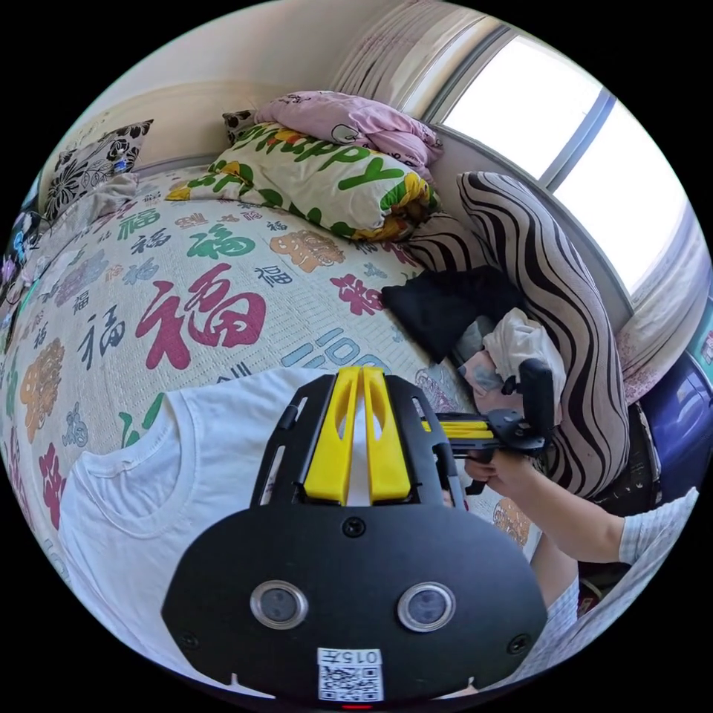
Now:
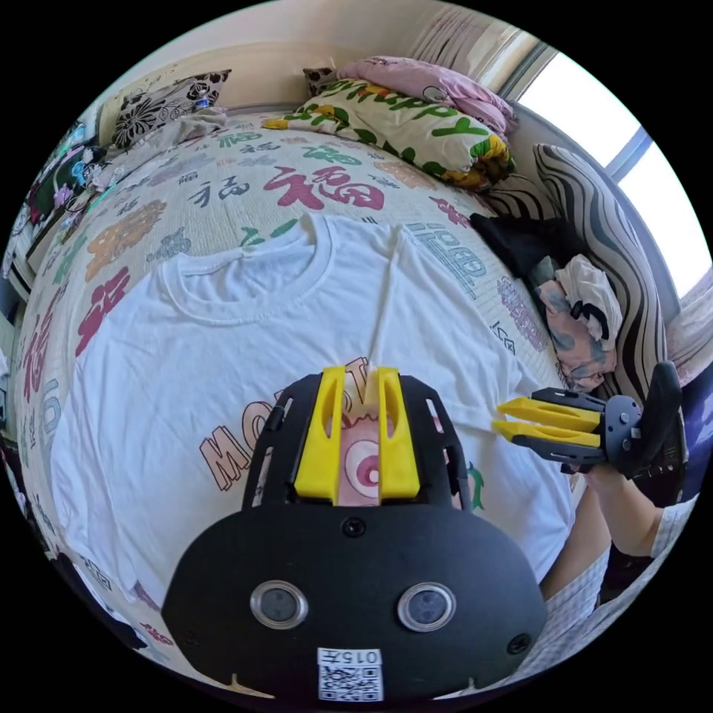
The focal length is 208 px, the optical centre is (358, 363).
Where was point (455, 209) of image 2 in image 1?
[364, 284]
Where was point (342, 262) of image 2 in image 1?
[209, 458]
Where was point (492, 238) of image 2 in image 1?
[406, 319]
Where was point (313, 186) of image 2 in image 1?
[184, 318]
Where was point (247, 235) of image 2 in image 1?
[125, 426]
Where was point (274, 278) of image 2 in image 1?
[156, 489]
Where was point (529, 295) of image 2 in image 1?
[454, 376]
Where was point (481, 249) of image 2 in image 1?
[391, 343]
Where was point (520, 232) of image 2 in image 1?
[443, 294]
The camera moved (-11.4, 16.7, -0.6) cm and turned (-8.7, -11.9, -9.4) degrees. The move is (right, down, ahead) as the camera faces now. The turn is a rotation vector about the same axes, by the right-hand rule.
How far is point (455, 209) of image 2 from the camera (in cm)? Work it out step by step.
Same point in image 1: (364, 284)
Lens distortion: too large to triangulate
Depth ~ 41.9 cm
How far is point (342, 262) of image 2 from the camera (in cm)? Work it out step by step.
Same point in image 1: (209, 458)
Lens distortion: too large to triangulate
Depth ~ 22.9 cm
